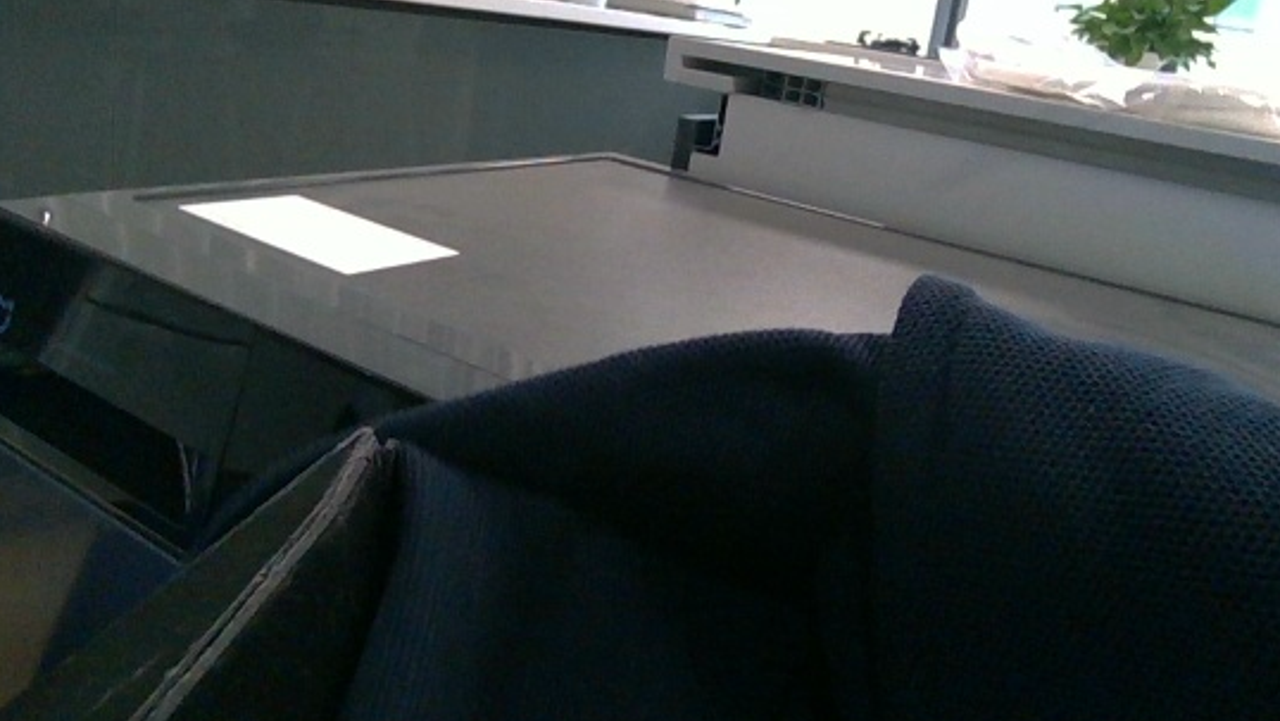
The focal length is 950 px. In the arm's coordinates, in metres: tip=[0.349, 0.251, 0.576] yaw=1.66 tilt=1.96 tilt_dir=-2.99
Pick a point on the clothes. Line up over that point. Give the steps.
Clothes: pixel (988, 553)
Going straight down, the gripper lands: below the image
Offset right in the image ≈ 0.017 m
Offset up in the image ≈ -0.024 m, ignoring height (the point only appears above the landing spot because of the viewpoint)
Image right, in the arm's axes = (cos(yaw), sin(yaw)) = (cos(1.66), sin(1.66)) = (-0.089, 0.996)
Image up, in the arm's axes = (-sin(yaw), cos(yaw)) = (-0.996, -0.089)
Move = offset right · image right + offset up · image up = 0.017 · (-0.089, 0.996) + (-0.024) · (-0.996, -0.089) = (0.022, 0.019) m
Goal = tip + move = (0.349, 0.251) + (0.022, 0.019) = (0.371, 0.270) m
Length of the move = √(0.022² + 0.019²) = 0.029 m
Lined up to begin with (within 0.02 m)? 0.029 ≥ 0.02, so no
